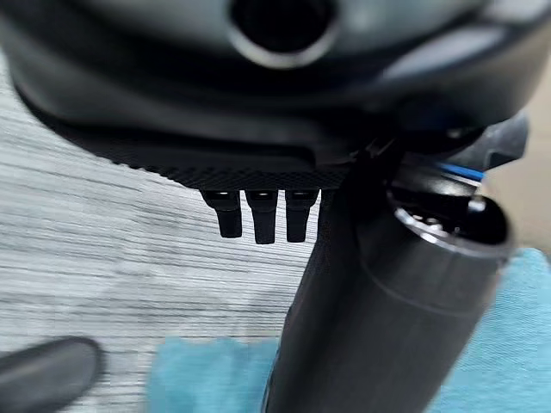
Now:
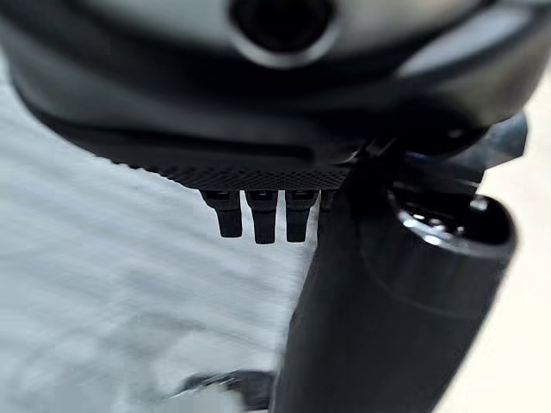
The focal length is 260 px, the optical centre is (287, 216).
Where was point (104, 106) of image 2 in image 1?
on the gripper
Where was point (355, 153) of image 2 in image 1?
on the gripper
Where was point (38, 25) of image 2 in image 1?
on the gripper
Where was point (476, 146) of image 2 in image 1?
on the gripper
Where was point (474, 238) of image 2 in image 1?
on the gripper
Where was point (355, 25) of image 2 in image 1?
on the gripper
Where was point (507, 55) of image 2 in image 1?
on the gripper
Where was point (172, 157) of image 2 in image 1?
on the gripper
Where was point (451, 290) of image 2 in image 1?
on the gripper
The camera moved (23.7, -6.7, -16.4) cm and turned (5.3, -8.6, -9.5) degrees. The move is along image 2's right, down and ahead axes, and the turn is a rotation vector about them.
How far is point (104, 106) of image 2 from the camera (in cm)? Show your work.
Same point in image 1: it moves with the camera, so can't triangulate
Depth ≈ 5.6 cm
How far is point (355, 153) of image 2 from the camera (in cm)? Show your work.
Same point in image 1: it moves with the camera, so can't triangulate
Depth ≈ 6.6 cm
